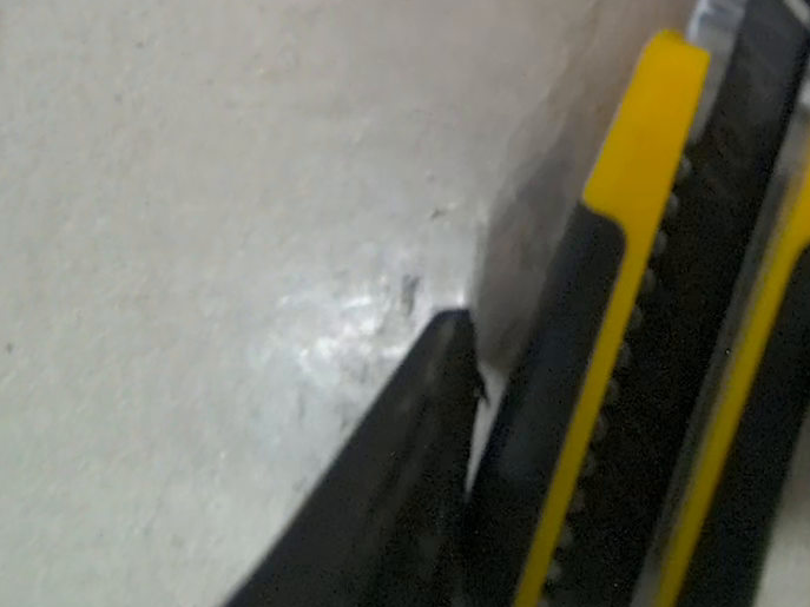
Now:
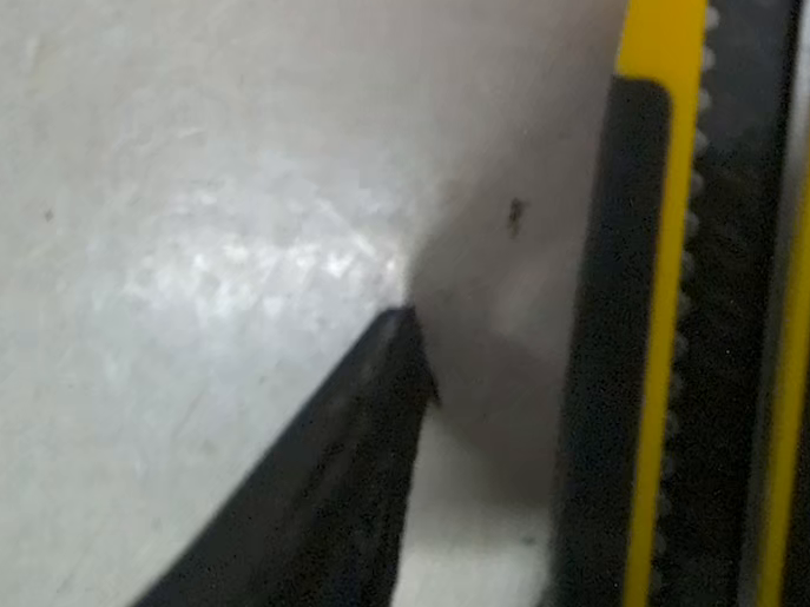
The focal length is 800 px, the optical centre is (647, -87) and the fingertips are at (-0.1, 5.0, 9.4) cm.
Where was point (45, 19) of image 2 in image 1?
out of view
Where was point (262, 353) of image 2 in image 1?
[208, 448]
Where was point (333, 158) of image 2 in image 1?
[237, 262]
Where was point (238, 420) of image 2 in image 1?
[199, 512]
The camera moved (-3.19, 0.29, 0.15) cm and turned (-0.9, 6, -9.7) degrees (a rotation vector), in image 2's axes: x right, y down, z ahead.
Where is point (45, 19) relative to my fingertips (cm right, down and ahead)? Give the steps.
Same point in image 1: out of view, so can't triangulate
Estimated depth ≈ 9.4 cm
Right of the camera = (x − centre x) × depth ÷ focal length = (45 − 647) × 9.4 ÷ 800 = -7.1 cm
Down from the camera = (y − centre y) × depth ÷ focal length = (19 − (-87)) × 9.4 ÷ 800 = 1.2 cm
From the fingertips = (right, down, depth) − fingertips = (-7.1, 1.2, 9.4) − (-0.1, 5.0, 9.4) = (-7.0, -3.8, 0.0) cm
Between the fingers? no
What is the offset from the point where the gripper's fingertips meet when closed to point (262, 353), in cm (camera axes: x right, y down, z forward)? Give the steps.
Same point in image 1: (208, 448)
Lens distortion: small
Corrected for the turn = (208, 448) rotated by (0.9, -6, 9.7) degrees = (6, 374)
Parallax in x = 6 − 262 = -256 px
Pixels from centre = 6 − 647 = -641 px
Depth = (focal length × move right − pixels from centre × move ahead) ÷ parallax = (800 × (-3.19) − (-641) × 0.15) ÷ (-256) = (-2552 − (-96.15)) ÷ (-256) = -2455.85 ÷ (-256) = 9.6 cm
Right of the camera ≈ -4.6 cm
Down from the camera ≈ 4.9 cm
From the fingertips = (right, down, depth) − fingertips = (-4.6, 4.9, 9.6) − (-0.1, 5.0, 9.4) = (-4.5, -0.1, 0.2) cm
Between the fingers? maybe
